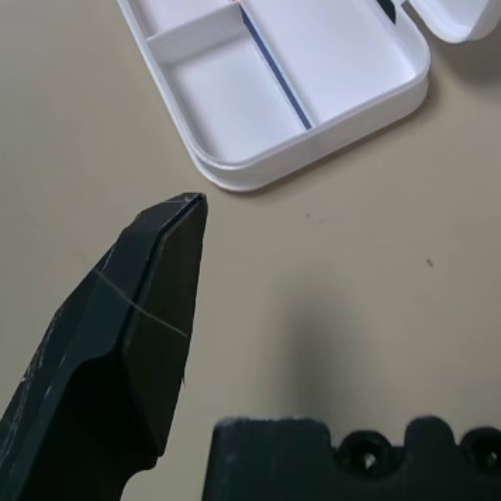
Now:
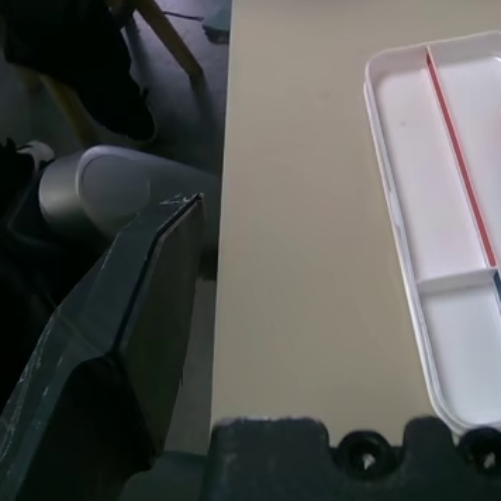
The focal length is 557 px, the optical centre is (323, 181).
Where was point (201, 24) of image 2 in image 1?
out of view
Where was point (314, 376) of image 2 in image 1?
[57, 189]
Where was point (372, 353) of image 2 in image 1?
[122, 144]
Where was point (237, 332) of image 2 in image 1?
out of view
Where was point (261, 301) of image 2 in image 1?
out of view
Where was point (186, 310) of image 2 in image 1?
on the gripper
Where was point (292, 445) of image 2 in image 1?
on the gripper
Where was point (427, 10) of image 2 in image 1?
out of view
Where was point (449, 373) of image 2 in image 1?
[213, 133]
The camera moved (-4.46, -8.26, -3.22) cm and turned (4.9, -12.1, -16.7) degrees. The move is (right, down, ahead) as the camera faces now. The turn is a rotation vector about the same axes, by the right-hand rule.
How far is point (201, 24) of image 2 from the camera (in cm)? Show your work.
Match in image 1: out of view, so can't triangulate
Depth ≈ 147.0 cm
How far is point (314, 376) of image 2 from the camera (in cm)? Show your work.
Match in image 1: (57, 189)
Lens distortion: small
Without the rotation = (57, 189) rotated by (-4.9, 12.1, 16.7) degrees = (190, 179)
Parallax in y = 179 - 376 = -197 px
Pixels from centre = 179 - 181 = -2 px
Depth = (focal length · move down - pixels from centre · move ahead) / parallax = (557 · (-8.26) - (-2) · (-3.22)) / (-197) = (-4600.82 - 6.44) / (-197) = -4607.26 / (-197) = 23.4 cm
